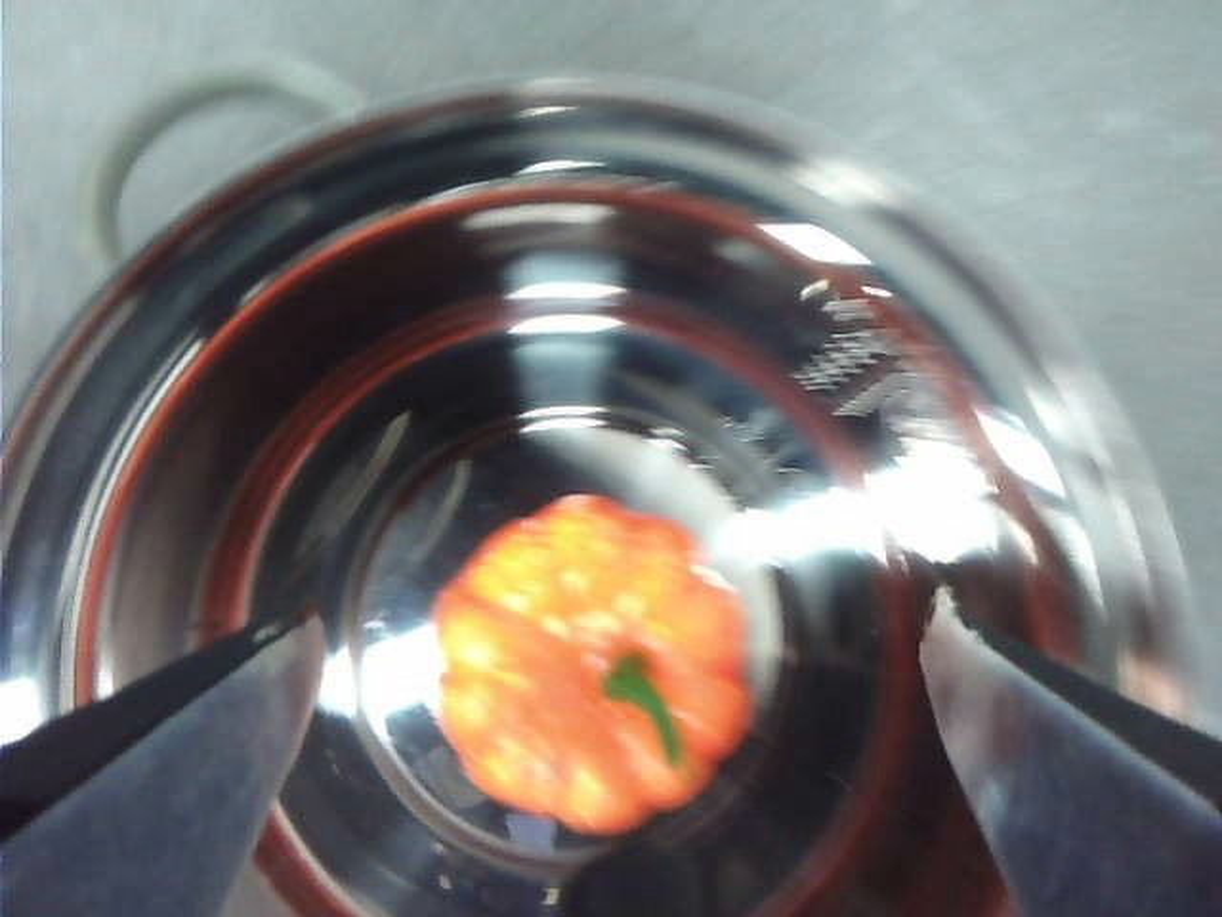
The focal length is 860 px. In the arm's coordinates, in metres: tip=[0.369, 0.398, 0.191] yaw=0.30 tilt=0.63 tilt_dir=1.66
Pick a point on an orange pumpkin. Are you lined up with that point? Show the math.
Orange pumpkin: pixel (596, 660)
Spot straight below the gripper: (580, 634)
Error right in the image ≈ 0.004 m
Error up in the image ≈ -0.005 m
Image right, in the arm's axes = (cos(yaw), sin(yaw)) = (cos(0.30), sin(0.30)) = (0.955, 0.296)
Image up, in the arm's axes = (-sin(yaw), cos(yaw)) = (-0.296, 0.955)
Move = error right * image right + error up * image up = 0.004 * (0.955, 0.296) + (-0.005) * (-0.296, 0.955) = (0.005, -0.004) m
Target = tip + move = (0.369, 0.398) + (0.005, -0.004) = (0.374, 0.394) m
Length of the move = sqrt(0.005^2 + (-0.004)^2) = 0.006 m
Lined up (within 0.02 m)? 0.006 < 0.02, so yes
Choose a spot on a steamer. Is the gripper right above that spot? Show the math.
Steamer: pixel (575, 134)
Spot straight below the gripper: (580, 634)
Error right in the image ≈ -0.006 m
Error up in the image ≈ 0.116 m
Image right, in the arm's axes = (cos(yaw), sin(yaw)) = (cos(0.30), sin(0.30)) = (0.955, 0.296)
Image up, in the arm's axes = (-sin(yaw), cos(yaw)) = (-0.296, 0.955)
Move = error right * image right + error up * image up = -0.006 * (0.955, 0.296) + 0.116 * (-0.296, 0.955) = (-0.040, 0.109) m
Target = tip + move = (0.369, 0.398) + (-0.040, 0.109) = (0.329, 0.507) m
Length of the move = sqrt((-0.040)^2 + 0.109^2) = 0.116 m
Lined up (within 0.02 m)? 0.116 >= 0.02, so no
